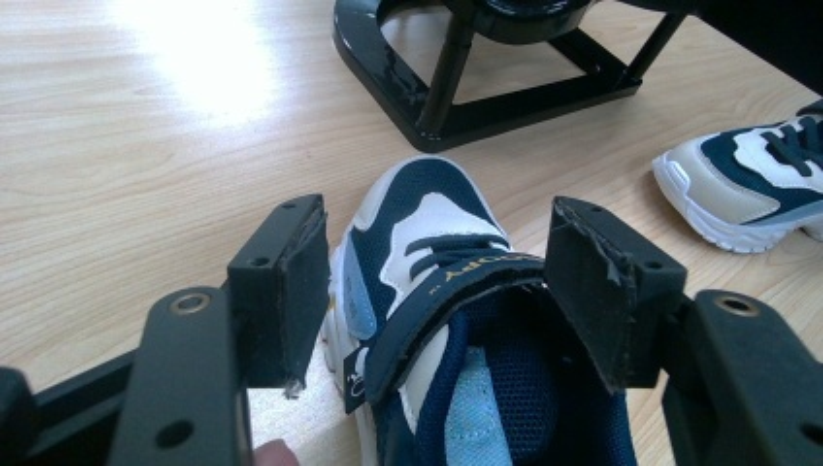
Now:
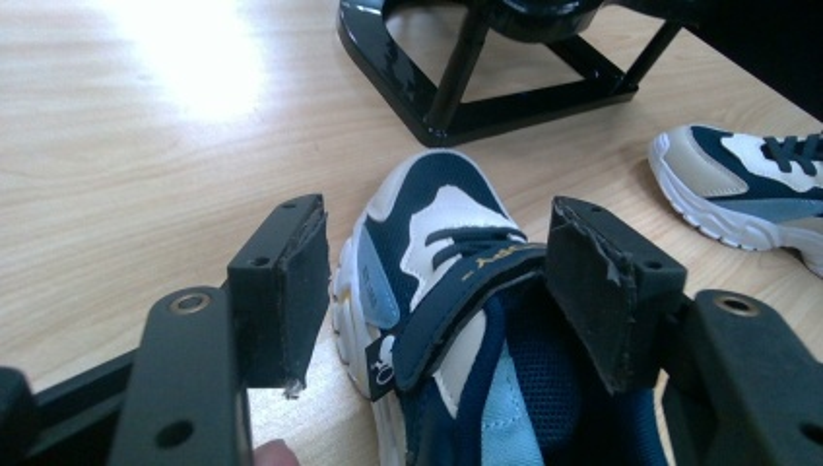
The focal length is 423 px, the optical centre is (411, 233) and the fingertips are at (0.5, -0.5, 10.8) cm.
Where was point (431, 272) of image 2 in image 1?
[409, 283]
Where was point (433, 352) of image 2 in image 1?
[398, 367]
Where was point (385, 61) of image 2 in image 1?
[380, 65]
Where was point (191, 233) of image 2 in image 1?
[183, 246]
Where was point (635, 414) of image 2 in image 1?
[608, 427]
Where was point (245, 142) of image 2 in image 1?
[238, 153]
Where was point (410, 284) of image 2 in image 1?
[388, 295]
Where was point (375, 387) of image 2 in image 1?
[350, 399]
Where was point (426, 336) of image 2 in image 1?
[393, 351]
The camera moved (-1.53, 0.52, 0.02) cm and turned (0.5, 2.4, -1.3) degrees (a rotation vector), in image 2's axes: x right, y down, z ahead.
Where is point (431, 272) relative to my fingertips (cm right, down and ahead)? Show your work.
In image 1: (409, 283)
Lens distortion: small
With the camera's turn undone = (409, 283) rotated by (-0.5, -2.4, 1.3) degrees = (390, 287)
Shift in x = 390 - 431 = -41 px
Pixels from centre = 390 - 411 = -21 px
Depth = (focal length * move right - pixels from centre * move ahead) / shift = (423 * (-1.53) - (-21) * 0.02) / (-41) = (-647.19 - (-0.42)) / (-41) = -646.77 / (-41) = 15.8 cm
Right of the camera = (x - centre x) * depth / focal length = (431 - 411) * 15.8 / 423 = 0.7 cm
Down from the camera = (y - centre y) * depth / focal length = (272 - 233) * 15.8 / 423 = 1.5 cm
Offset = (right, down, depth) - fingertips = (0.7, 1.5, 15.8) - (0.5, -0.5, 10.8) = (0.2, 2.0, 5.0) cm
Between the fingers? no
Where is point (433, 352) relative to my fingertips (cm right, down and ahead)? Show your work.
In image 1: (398, 367)
Lens distortion: small
With the camera's turn undone = (398, 367) rotated by (-0.5, -2.4, 1.3) degrees = (377, 371)
Shift in x = 377 - 433 = -56 px
Pixels from centre = 377 - 411 = -34 px
Depth = (focal length * move right - pixels from centre * move ahead) / shift = (423 * (-1.53) - (-34) * 0.02) / (-56) = (-647.19 - (-0.68)) / (-56) = -646.51 / (-56) = 11.5 cm
Right of the camera = (x - centre x) * depth / focal length = (433 - 411) * 11.5 / 423 = 0.6 cm
Down from the camera = (y - centre y) * depth / focal length = (352 - 233) * 11.5 / 423 = 3.2 cm
Offset = (right, down, depth) - fingertips = (0.6, 3.2, 11.5) - (0.5, -0.5, 10.8) = (0.1, 3.7, 0.7) cm
Between the fingers? no
